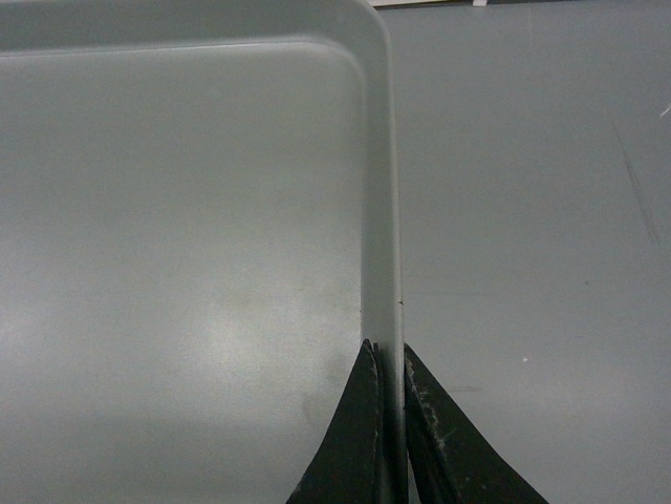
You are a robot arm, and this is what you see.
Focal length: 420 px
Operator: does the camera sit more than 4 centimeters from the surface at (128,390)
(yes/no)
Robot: Yes.
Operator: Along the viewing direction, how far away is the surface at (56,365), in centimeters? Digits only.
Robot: 10.9
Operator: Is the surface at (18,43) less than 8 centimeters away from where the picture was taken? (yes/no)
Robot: No.
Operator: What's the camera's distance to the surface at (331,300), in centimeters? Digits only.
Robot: 11.2
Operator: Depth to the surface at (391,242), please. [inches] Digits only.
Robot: 4.6
